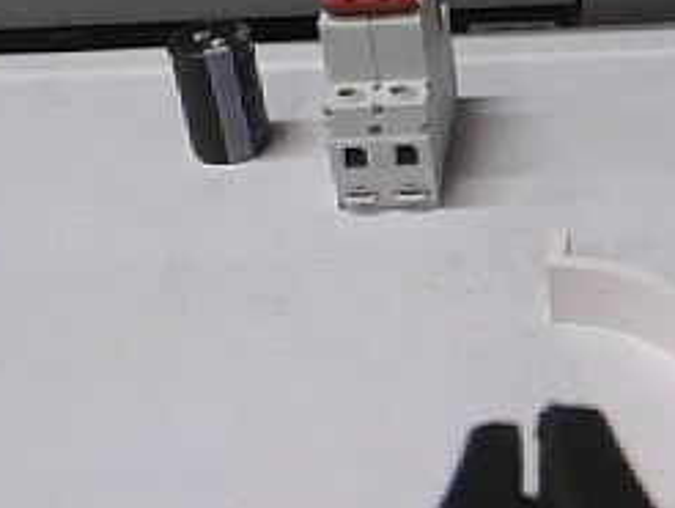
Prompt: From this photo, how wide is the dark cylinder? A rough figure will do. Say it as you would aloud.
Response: three centimetres

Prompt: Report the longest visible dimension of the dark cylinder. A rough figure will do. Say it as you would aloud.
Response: five centimetres

